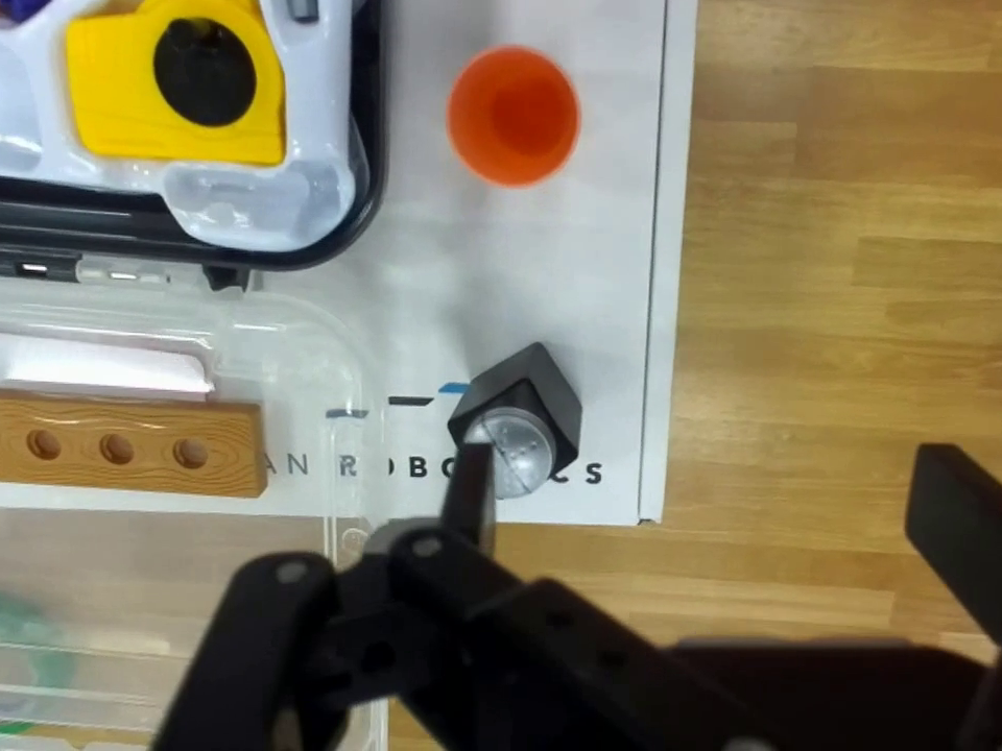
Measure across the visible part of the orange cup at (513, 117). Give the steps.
Real size ≈ 4.0 cm
Opposite edges: (513, 45), (513, 187)
Apparent size = 187 - 45 = 142 px
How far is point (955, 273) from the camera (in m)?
0.40
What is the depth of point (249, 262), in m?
0.25
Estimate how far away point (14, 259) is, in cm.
25.3
